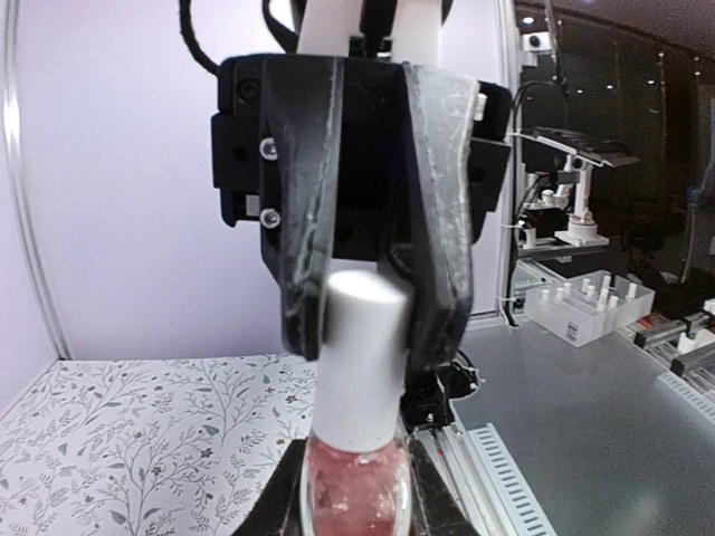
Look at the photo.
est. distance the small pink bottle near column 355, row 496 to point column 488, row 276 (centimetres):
76
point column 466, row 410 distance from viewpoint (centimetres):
51
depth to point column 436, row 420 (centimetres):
49
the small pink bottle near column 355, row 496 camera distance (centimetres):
6
